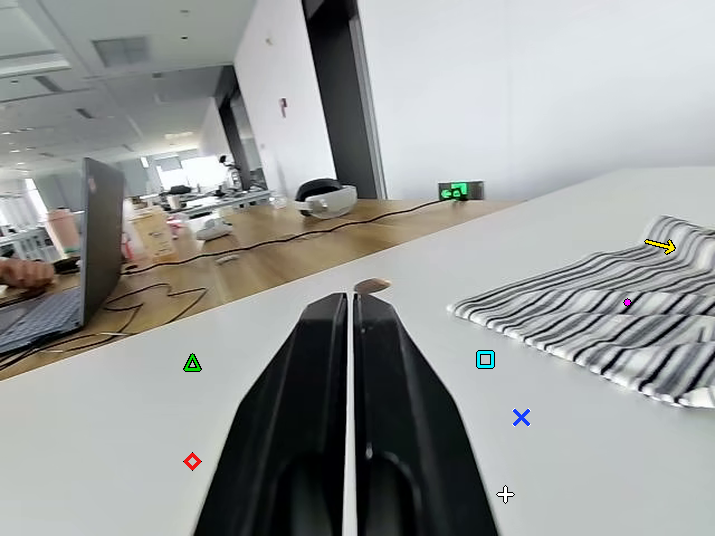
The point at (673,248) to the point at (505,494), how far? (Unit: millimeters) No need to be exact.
342

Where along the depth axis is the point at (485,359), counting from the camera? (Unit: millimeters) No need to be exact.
246

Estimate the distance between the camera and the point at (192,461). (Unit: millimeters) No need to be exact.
207

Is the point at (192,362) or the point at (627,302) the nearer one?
point at (627,302)

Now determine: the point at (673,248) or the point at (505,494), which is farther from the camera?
point at (673,248)

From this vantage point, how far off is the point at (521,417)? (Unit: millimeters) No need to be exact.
193

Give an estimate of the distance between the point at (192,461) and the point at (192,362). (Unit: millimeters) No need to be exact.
137

